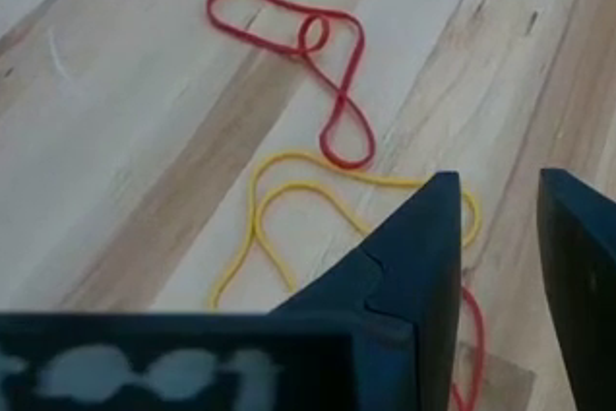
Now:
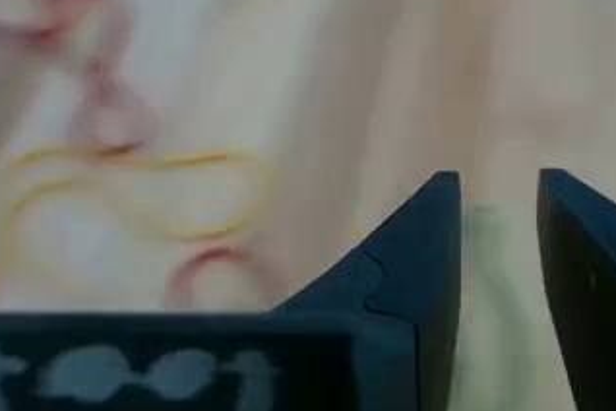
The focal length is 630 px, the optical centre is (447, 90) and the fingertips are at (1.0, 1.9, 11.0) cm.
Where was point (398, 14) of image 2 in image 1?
[615, 69]
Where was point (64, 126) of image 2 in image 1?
[311, 135]
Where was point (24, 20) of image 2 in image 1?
[283, 38]
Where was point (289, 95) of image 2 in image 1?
[504, 136]
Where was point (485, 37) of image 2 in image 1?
out of view
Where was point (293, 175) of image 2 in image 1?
[503, 214]
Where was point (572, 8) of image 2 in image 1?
out of view
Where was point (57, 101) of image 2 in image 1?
[307, 112]
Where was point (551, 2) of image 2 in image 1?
out of view
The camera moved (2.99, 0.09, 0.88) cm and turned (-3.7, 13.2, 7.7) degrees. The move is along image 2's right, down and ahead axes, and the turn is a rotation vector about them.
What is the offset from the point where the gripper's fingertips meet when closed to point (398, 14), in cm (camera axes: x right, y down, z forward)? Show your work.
In image 1: (615, 69)
Lens distortion: small
Without the rotation = (615, 69) rotated by (3.7, -13.2, -7.7) degrees = (460, 17)
Disparity in x = 460 - 398 = 62 px
Pixels from centre = 460 - 447 = 13 px
Depth = (focal length * move right - pixels from centre * move ahead) / disparity = (630 * 2.99 - 13 * 0.88) / 62 = (1883.7 - 11.44) / 62 = 1872.26 / 62 = 30.2 cm
Right of the camera = (x - centre x) * depth / focal length = (398 - 447) * 30.2 / 630 = -2.3 cm
Down from the camera = (y - centre y) * depth / focal length = (14 - 90) * 30.2 / 630 = -3.6 cm
From the fingertips = (right, down, depth) - fingertips = (-2.3, -3.6, 30.2) - (1.0, 1.9, 11.0) = (-3.3, -5.5, 19.2) cm
Would closing now pinch that exact spot? no
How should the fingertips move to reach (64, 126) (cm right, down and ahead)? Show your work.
In image 1: (311, 135)
Lens distortion: small
Without the rotation = (311, 135) rotated by (3.7, -13.2, -7.7) degrees = (155, 126)
Disparity in x = 155 - 64 = 91 px
Pixels from centre = 155 - 447 = -292 px
Depth = (focal length * move right - pixels from centre * move ahead) / disparity = (630 * 2.99 - (-292) * 0.88) / 91 = (1883.7 - (-256.96)) / 91 = 2140.66 / 91 = 23.5 cm
Right of the camera = (x - centre x) * depth / focal length = (64 - 447) * 23.5 / 630 = -14.3 cm
Down from the camera = (y - centre y) * depth / focal length = (126 - 90) * 23.5 / 630 = 1.3 cm
From the fingertips = (right, down, depth) - fingertips = (-14.3, 1.3, 23.5) - (1.0, 1.9, 11.0) = (-15.3, -0.6, 12.5) cm
Would closing now pinch that exact spot? no
